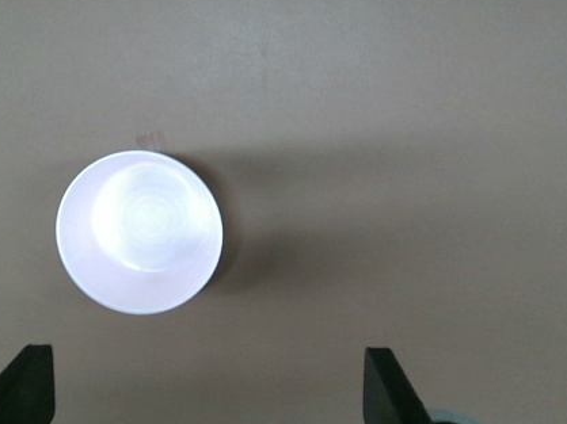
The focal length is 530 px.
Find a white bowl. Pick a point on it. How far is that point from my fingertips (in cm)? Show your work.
Where the fingertips would meet: at (211, 357), depth ~ 16.4 cm
White bowl: at (139, 221), depth ~ 41.5 cm
Ahead = object depth - fingertip depth = 41.5 - 16.4 = 25.1 cm
Right of the fingertips ~ -7.3 cm
Down from the fingertips ~ -1.3 cm
Distance = sqrt(ahead**2 + right**2 + down**2) = sqrt(25.1**2 + (-7.3)**2 + (-1.3)**2) = 26.2 cm
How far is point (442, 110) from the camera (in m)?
0.400
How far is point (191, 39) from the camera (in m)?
0.401
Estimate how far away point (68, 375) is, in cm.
43.1
